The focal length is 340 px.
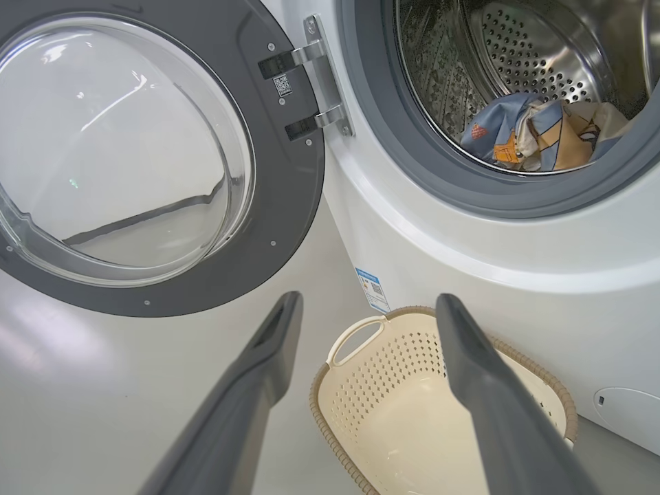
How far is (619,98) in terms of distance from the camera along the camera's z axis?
0.44 metres

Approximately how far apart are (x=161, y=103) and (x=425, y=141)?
29.5 cm

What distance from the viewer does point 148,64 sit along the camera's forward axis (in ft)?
1.14

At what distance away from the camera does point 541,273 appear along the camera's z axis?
32.0 cm

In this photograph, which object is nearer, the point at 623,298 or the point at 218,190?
the point at 623,298

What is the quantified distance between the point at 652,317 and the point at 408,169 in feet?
0.88

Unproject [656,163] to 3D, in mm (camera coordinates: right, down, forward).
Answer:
(223, -57, 202)

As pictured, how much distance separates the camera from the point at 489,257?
1.210 ft

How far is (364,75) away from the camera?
0.36 m

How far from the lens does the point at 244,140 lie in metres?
0.40

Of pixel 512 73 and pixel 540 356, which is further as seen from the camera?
pixel 512 73

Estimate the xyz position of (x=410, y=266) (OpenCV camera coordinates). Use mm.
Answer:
(118, 28, 481)

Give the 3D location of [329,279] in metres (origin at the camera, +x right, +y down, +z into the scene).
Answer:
(0.001, 0.081, 0.854)

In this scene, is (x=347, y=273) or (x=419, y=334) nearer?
(x=419, y=334)

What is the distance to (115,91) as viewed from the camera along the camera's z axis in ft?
1.15

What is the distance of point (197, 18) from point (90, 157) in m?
0.18

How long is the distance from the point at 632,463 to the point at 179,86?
646mm

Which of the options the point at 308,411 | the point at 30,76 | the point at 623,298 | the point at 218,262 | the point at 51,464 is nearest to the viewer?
the point at 623,298

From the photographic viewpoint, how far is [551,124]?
1.074 feet

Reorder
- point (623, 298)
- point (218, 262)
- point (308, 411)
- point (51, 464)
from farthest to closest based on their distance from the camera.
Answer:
point (51, 464) → point (308, 411) → point (218, 262) → point (623, 298)

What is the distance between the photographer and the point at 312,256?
3.096ft

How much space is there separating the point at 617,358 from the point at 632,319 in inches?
2.22

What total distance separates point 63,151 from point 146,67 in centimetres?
12.4
